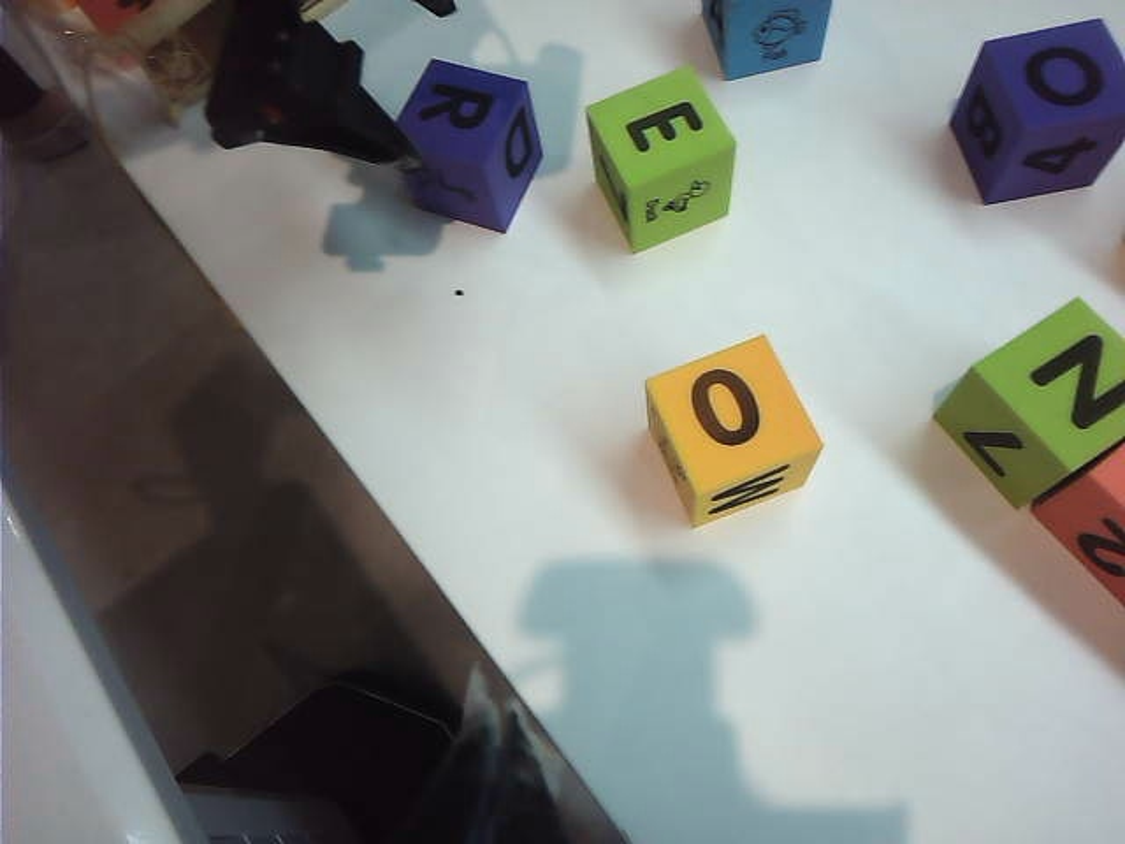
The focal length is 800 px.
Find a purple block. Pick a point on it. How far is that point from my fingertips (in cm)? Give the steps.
Where the fingertips would meet: at (497, 731), depth ≈ 9.6 cm
Purple block: at (466, 118), depth ≈ 35.8 cm
Ahead = object depth − fingertip depth = 35.8 − 9.6 = 26.2 cm
Right of the fingertips ≈ -3.8 cm
Down from the fingertips ≈ -17.2 cm
Total distance = √(ahead² + right² + down²) = √(26.2² + (-3.8)² + (-17.2)²) = 31.6 cm
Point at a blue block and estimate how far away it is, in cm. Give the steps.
Pixel: (760, 36)
Opposite edges: (712, 39), (823, 39)
Apparent size = 823 − 712 = 111 px
Actual size ≈ 5.4 cm
Distance from the camera = focal length × actual size / apparent size = 800 × 5.4 / 111 = 38.9 cm
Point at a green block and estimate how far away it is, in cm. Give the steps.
Pixel: (661, 145)
Opposite edges: (634, 88), (694, 227)
Apparent size = √((694 − 634)² + (227 − 88)²) = 151 px
Actual size ≈ 6.7 cm
Distance from the camera = focal length × actual size / apparent size = 800 × 6.7 / 151 = 35.5 cm
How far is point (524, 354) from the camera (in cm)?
37.0
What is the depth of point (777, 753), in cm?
29.8
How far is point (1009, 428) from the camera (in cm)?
29.2
